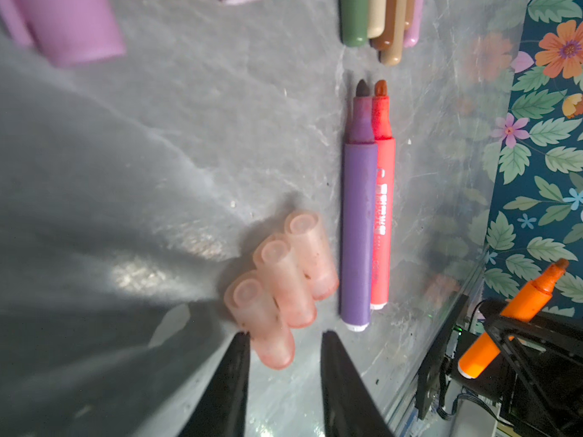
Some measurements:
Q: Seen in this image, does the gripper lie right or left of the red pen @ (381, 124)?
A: left
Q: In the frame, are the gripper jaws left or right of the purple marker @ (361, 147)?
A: left
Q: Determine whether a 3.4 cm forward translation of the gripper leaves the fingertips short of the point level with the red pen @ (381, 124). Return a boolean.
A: true
